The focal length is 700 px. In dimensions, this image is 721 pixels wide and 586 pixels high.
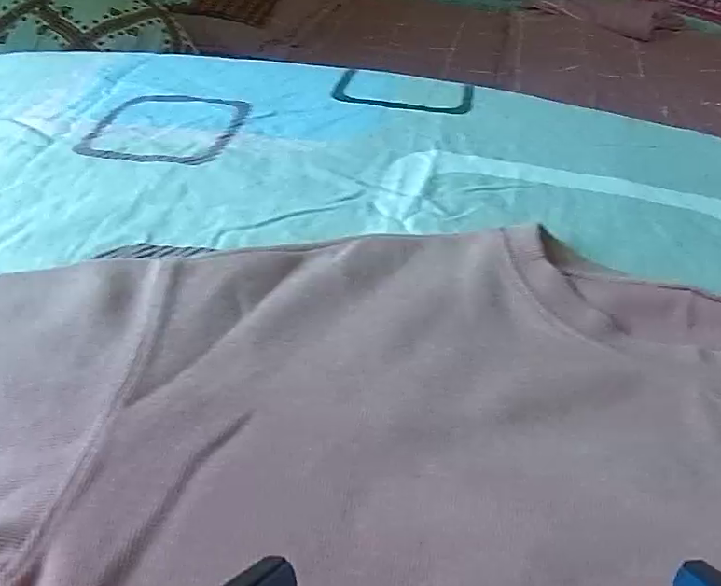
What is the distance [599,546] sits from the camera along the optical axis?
214 mm

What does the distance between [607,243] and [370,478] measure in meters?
0.219

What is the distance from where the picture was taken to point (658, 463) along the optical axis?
0.236 meters

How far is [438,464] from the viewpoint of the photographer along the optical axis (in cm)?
24.3

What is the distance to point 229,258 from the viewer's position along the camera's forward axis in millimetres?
335

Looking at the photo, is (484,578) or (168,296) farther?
(168,296)

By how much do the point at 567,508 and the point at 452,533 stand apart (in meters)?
0.043

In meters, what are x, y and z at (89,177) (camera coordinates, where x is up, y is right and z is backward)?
(0.076, -0.172, -0.411)

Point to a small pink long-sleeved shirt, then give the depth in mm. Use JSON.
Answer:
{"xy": [412, 425], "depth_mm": 259}

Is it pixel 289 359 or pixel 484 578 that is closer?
pixel 484 578

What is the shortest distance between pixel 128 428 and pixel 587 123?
409 mm

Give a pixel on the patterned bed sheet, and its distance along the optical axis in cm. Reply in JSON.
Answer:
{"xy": [39, 163], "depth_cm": 42.6}

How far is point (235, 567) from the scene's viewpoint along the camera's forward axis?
0.207 m

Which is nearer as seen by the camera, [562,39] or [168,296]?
[168,296]

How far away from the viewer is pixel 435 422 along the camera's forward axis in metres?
0.260

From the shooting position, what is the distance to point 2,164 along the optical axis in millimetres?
425

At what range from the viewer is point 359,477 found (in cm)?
23.8

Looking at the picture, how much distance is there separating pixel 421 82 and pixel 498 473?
0.389 meters

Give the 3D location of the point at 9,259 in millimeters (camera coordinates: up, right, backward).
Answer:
(24, -193, -347)

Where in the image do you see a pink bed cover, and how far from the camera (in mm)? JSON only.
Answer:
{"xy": [692, 51], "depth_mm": 1542}
